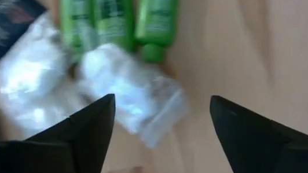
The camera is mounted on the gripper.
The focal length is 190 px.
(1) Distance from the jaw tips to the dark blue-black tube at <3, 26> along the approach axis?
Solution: 0.115 m.
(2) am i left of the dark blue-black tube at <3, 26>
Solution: No.
